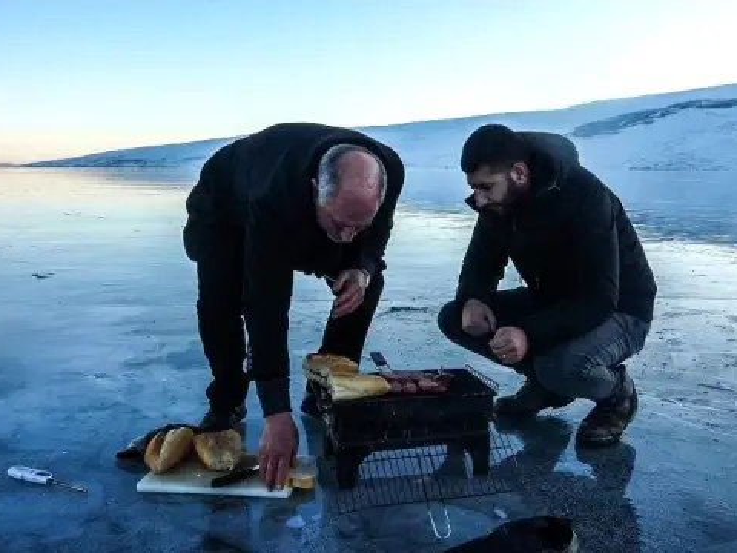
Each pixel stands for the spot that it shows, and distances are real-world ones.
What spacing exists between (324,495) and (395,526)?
1.23 feet

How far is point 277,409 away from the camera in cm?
287

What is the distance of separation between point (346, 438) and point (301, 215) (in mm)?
885

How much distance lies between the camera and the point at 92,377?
4.53 metres

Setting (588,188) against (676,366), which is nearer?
(588,188)

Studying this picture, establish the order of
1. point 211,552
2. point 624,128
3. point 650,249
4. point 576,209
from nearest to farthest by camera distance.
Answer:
point 211,552 → point 576,209 → point 650,249 → point 624,128

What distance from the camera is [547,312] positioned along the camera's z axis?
3.43 metres

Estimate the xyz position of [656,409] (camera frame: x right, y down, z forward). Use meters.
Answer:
(1.57, 0.72, 4.02)

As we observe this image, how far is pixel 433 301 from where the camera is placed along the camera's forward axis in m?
6.79

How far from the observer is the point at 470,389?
3086 millimetres

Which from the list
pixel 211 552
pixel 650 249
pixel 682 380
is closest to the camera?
pixel 211 552

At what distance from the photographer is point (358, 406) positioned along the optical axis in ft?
9.52

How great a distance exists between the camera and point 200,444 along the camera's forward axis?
3.26 metres

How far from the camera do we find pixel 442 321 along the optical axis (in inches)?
161

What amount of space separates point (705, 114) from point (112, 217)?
239 feet

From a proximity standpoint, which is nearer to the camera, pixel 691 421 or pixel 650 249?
pixel 691 421

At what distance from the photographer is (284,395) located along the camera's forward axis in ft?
9.52

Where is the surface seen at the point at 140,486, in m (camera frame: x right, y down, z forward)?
(-0.92, 0.84, 3.06)

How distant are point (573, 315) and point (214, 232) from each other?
1.74m

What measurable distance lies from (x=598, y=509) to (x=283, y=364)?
136 centimetres

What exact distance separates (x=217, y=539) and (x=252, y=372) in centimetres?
63

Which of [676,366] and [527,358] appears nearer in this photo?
[527,358]

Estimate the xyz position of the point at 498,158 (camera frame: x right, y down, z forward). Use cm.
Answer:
(57, -51, 325)
